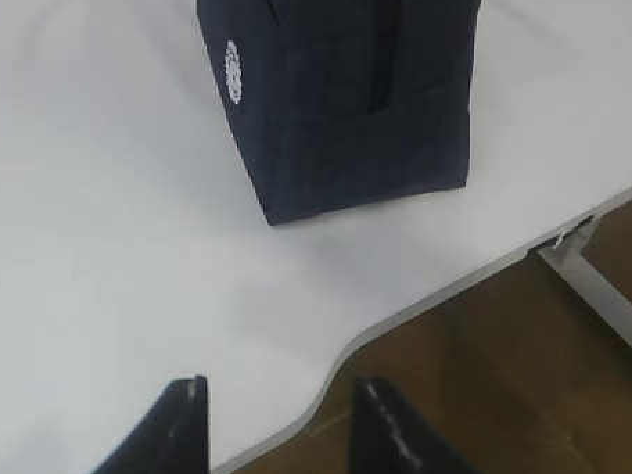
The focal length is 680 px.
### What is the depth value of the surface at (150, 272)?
about 38.4 cm

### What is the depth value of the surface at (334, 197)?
about 38.3 cm

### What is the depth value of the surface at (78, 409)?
about 33.5 cm

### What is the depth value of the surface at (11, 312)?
about 36.7 cm

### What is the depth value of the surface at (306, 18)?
about 28.7 cm

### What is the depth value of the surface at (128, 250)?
about 39.4 cm

